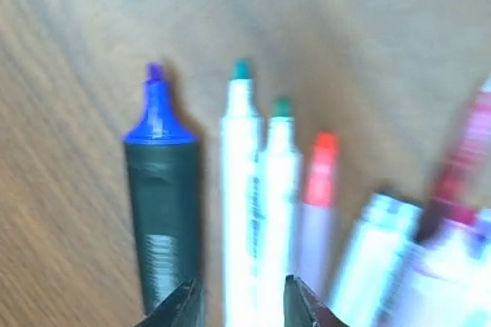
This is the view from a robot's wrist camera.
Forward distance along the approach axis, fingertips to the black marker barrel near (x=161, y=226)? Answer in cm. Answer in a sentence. The gripper's remaining advance to be level with the black marker barrel near (x=161, y=226) is 4.0 centimeters.
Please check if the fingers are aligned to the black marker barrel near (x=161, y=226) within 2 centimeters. No
